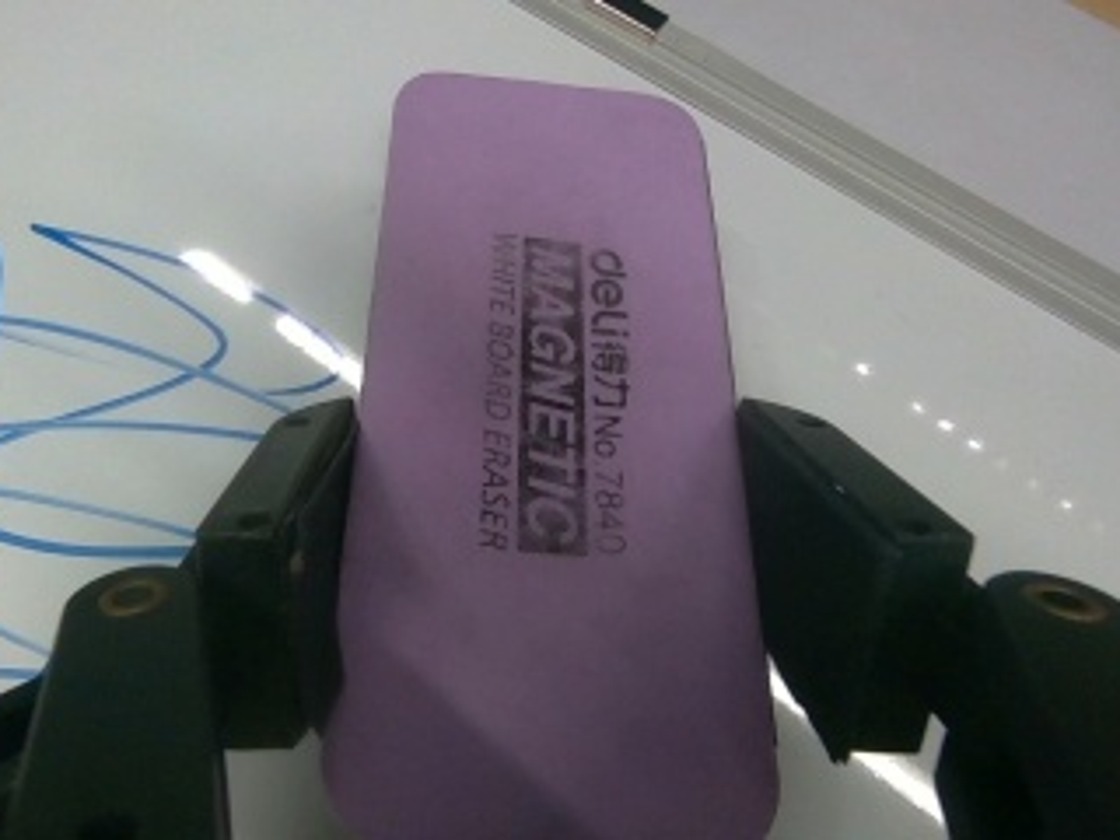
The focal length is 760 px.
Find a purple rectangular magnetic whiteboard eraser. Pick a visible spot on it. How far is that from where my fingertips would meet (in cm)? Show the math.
Where the fingertips would meet: pixel (528, 464), depth ≈ 11.2 cm
Purple rectangular magnetic whiteboard eraser: pixel (554, 712), depth ≈ 7.7 cm
Ahead = object depth − fingertip depth = 7.7 − 11.2 = -3.5 cm
Right of the fingertips ≈ 0.0 cm
Down from the fingertips ≈ 2.3 cm
Total distance = √(ahead² + right² + down²) = √((-3.5)² + 0.0² + 2.3²) = 4.2 cm
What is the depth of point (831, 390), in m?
0.137
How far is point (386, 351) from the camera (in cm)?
8.8
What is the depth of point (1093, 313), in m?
0.151
